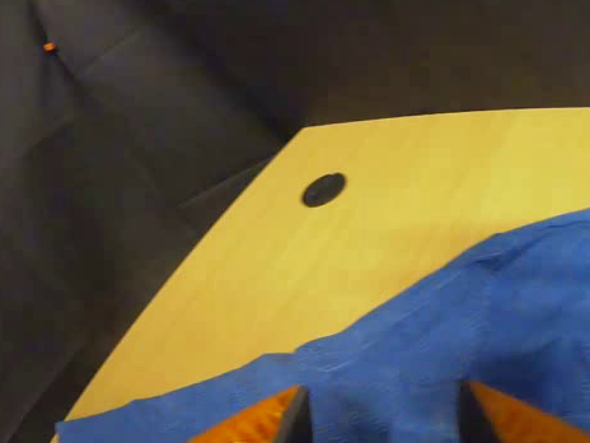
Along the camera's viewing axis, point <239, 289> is 0.365 m out.
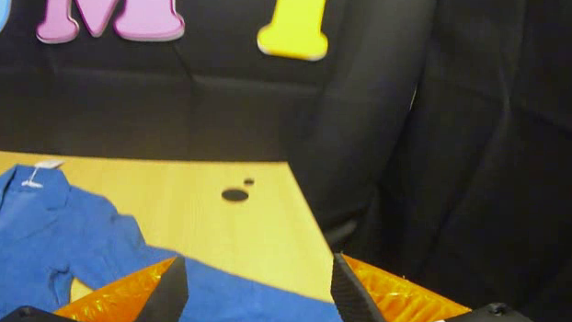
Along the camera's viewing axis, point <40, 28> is 0.417 m out.
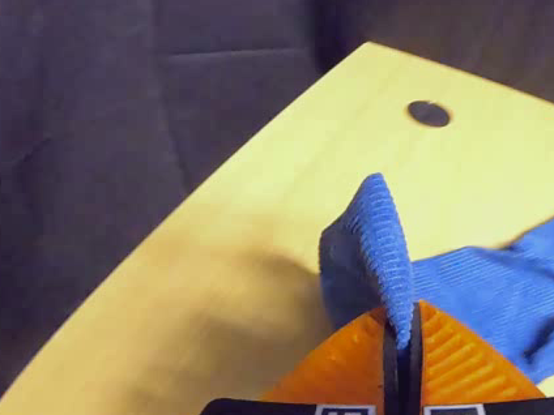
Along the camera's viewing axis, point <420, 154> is 0.412 m out.
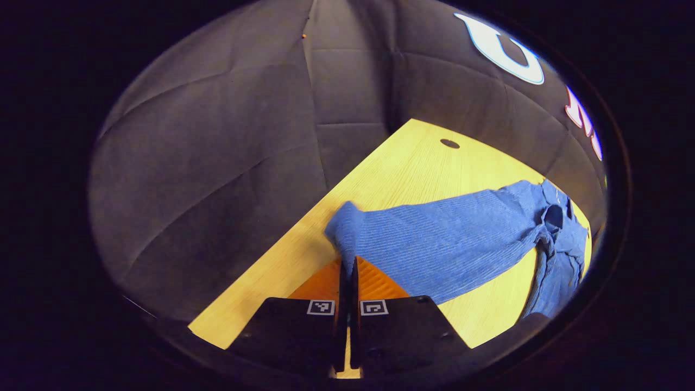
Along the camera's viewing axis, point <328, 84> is 0.468 m out.
